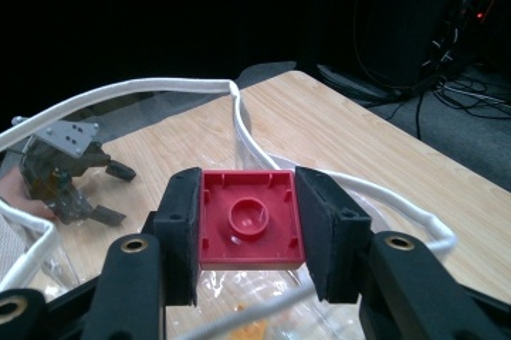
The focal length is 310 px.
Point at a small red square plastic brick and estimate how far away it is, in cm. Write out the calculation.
Position in the image: (249, 224)
Edge pixels: (251, 170), (251, 268)
Apparent size = 268 - 170 = 98 px
Actual size ≈ 3.4 cm
Distance = focal length × actual size / apparent size = 310 × 3.4 / 98 = 10.8 cm
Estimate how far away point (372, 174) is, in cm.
44.1
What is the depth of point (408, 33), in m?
1.36
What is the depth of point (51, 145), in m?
0.33
